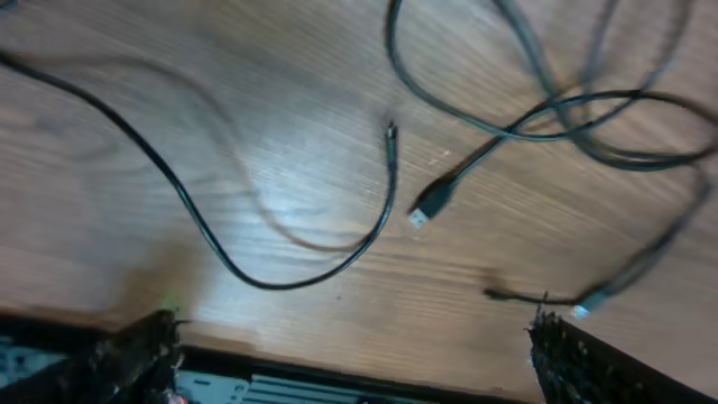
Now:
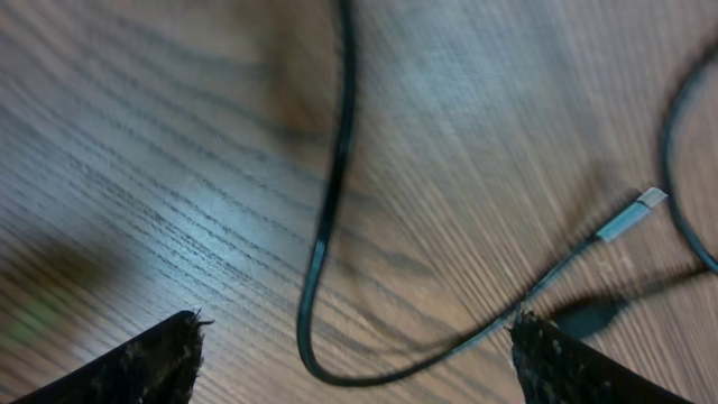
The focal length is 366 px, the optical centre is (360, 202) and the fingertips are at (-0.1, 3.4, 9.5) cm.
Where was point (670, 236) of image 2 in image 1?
[464, 125]
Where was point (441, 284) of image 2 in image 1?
[334, 214]
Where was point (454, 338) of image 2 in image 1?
[365, 237]
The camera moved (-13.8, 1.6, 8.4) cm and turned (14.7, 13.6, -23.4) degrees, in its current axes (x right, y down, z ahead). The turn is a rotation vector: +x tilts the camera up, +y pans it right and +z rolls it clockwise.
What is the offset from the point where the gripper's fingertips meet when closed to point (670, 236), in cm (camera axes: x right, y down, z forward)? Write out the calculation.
In image 1: (464, 125)
Lens distortion: small
Corrected for the turn = (464, 125) rotated by (-14.7, -13.6, 23.4) degrees = (378, 247)
Parallax in x = 378 - 670 = -292 px
Pixels from centre = 378 - 360 = 18 px
Depth = (focal length * move right - pixels from centre * move ahead) / parallax = (366 * (-13.8) - 18 * 8.4) / (-292) = (-5050.8 - 151.2) / (-292) = -5202 / (-292) = 17.8 cm
Right of the camera: about 15.3 cm
Down from the camera: about 1.7 cm
Offset = (right, down, depth) - fingertips = (15.3, 1.7, 17.8) - (-0.1, 3.4, 9.5) = (15.4, -1.7, 8.3) cm
Between the fingers? no
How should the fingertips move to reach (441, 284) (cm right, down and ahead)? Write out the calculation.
In image 1: (334, 214)
Lens distortion: small
Corrected for the turn = (334, 214) rotated by (-14.7, -13.6, 23.4) degrees = (220, 280)
Parallax in x = 220 - 441 = -221 px
Pixels from centre = 220 - 360 = -140 px
Depth = (focal length * move right - pixels from centre * move ahead) / parallax = (366 * (-13.8) - (-140) * 8.4) / (-221) = (-5050.8 - (-1176)) / (-221) = -3874.8 / (-221) = 17.5 cm
Right of the camera = (x - centre x) * depth / focal length = (441 - 360) * 17.5 / 366 = 3.9 cm
Down from the camera = (y - centre y) * depth / focal length = (284 - 202) * 17.5 / 366 = 3.9 cm
Offset = (right, down, depth) - fingertips = (3.9, 3.9, 17.5) - (-0.1, 3.4, 9.5) = (4.0, 0.5, 8.0) cm
Between the fingers? no
